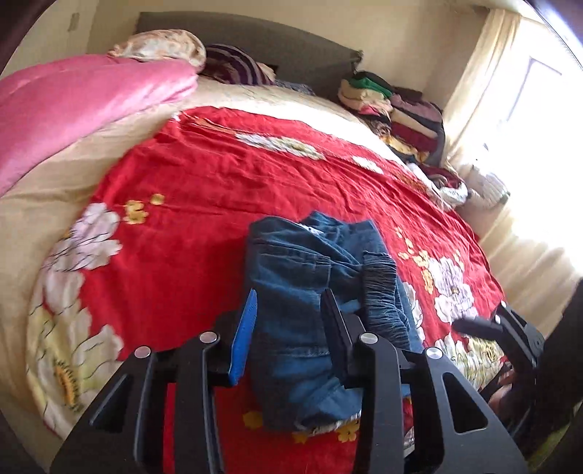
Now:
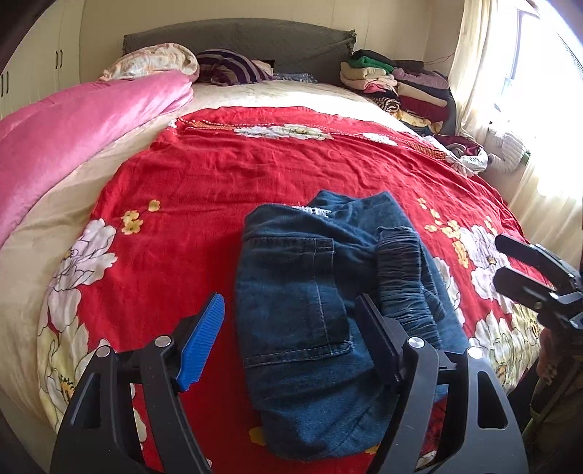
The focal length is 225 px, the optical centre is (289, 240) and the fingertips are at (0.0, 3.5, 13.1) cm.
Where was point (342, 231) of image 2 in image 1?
[334, 250]
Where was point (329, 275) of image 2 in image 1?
[324, 284]
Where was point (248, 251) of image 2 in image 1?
[258, 255]
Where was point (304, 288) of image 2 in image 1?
[306, 294]
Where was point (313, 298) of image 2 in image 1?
[313, 303]
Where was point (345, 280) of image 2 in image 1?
[337, 289]
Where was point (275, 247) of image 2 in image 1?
[282, 255]
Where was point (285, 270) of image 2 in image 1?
[289, 276]
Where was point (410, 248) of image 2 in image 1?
[390, 270]
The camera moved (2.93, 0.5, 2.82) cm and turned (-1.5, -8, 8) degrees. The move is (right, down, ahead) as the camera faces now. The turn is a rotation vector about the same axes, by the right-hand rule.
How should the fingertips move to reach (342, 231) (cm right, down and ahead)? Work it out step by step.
In image 1: (334, 250)
Lens distortion: small
With the camera's turn undone = (334, 250) rotated by (1.5, 8, -8) degrees = (368, 236)
Shift in x = 368 - 342 = 26 px
Pixels from centre = 368 - 289 = 79 px
Depth = (focal length × move right - pixels from centre × move ahead) / shift = (225 × 2.93 - 79 × 2.82) / 26 = (659.25 - 222.78) / 26 = 436.47 / 26 = 16.8 cm
Right of the camera = (x - centre x) × depth / focal length = (342 - 289) × 16.8 / 225 = 4.0 cm
Down from the camera = (y - centre y) × depth / focal length = (231 - 240) × 16.8 / 225 = -0.7 cm
From the fingertips = (right, down, depth) - fingertips = (4.0, -0.7, 16.8) - (0.0, 3.5, 13.1) = (4.0, -4.2, 3.7) cm
Is that point where the fingertips would close? no
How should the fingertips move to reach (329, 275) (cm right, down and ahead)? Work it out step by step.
In image 1: (324, 284)
Lens distortion: small
With the camera's turn undone = (324, 284) rotated by (1.5, 8, -8) degrees = (362, 272)
Shift in x = 362 - 329 = 33 px
Pixels from centre = 362 - 289 = 73 px
Depth = (focal length × move right - pixels from centre × move ahead) / shift = (225 × 2.93 - 73 × 2.82) / 33 = (659.25 - 205.86) / 33 = 453.39 / 33 = 13.7 cm
Right of the camera = (x - centre x) × depth / focal length = (329 - 289) × 13.7 / 225 = 2.4 cm
Down from the camera = (y - centre y) × depth / focal length = (275 - 240) × 13.7 / 225 = 2.1 cm
From the fingertips = (right, down, depth) - fingertips = (2.4, 2.1, 13.7) - (0.0, 3.5, 13.1) = (2.4, -1.4, 0.6) cm
Is that point where the fingertips would close? maybe
